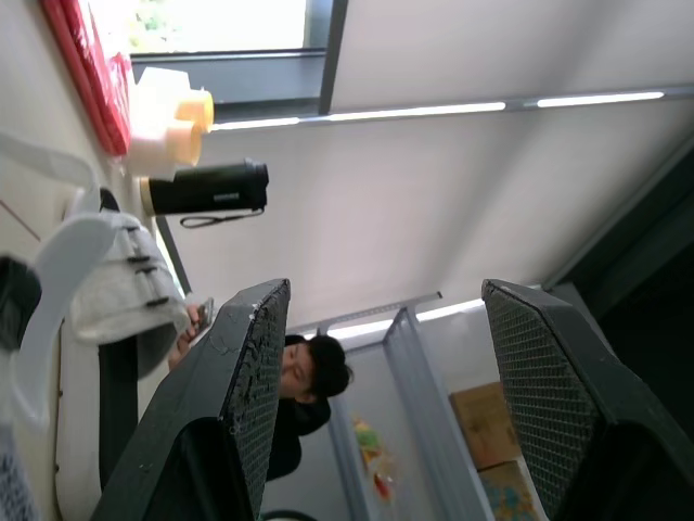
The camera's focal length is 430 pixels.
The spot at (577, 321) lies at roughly 0.07 m from the camera.
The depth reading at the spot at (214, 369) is 0.07 m.
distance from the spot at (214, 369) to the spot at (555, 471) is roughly 0.06 m
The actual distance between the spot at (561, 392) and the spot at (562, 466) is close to 0.01 m.
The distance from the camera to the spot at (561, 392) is 0.07 m.
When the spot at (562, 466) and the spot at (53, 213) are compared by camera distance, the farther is the spot at (53, 213).
